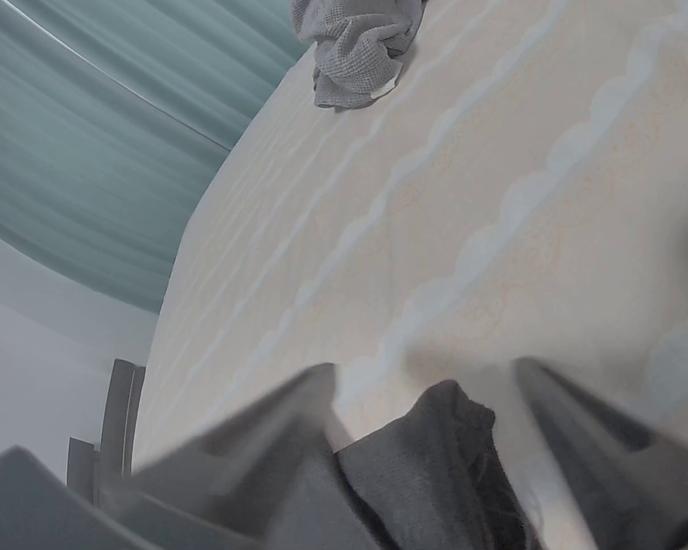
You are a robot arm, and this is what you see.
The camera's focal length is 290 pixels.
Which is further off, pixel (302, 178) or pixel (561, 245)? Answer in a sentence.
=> Of pixel (302, 178) and pixel (561, 245), the camera is farther from pixel (302, 178).
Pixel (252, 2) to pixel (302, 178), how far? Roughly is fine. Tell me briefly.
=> Straight-line distance, pixel (252, 2) to pixel (302, 178): 132 cm.
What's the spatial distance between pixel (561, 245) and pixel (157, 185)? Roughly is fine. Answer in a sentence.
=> From pixel (561, 245) to pixel (157, 185) it is 200 cm.
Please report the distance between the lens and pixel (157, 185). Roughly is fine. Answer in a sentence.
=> The z-distance from the camera to pixel (157, 185) is 161 cm.
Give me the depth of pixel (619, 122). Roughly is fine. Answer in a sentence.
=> In this image, the depth of pixel (619, 122) is roughly 7 cm.
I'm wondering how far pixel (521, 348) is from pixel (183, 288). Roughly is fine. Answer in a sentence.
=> The actual distance between pixel (183, 288) and pixel (521, 348) is close to 76 cm.
